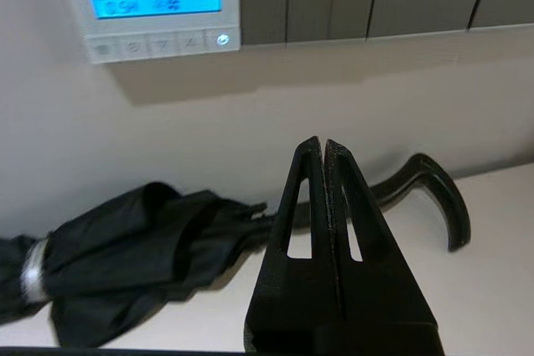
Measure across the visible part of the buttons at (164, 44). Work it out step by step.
True size ≈ 1.5 cm
Opposite edges: (149, 46), (176, 44)
Apparent size = √((176 - 149)² + (46 - 44)²) = 27 px
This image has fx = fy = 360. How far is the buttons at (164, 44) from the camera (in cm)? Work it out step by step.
Depth = focal length · true size / apparent size = 360 · 1.5 / 27 = 20.0 cm
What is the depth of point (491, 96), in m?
0.358
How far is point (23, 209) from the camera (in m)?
0.278
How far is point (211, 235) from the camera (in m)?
0.264
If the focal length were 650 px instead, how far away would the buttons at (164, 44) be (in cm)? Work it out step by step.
Depth = focal length · true size / apparent size = 650 · 1.5 / 27 = 36.1 cm
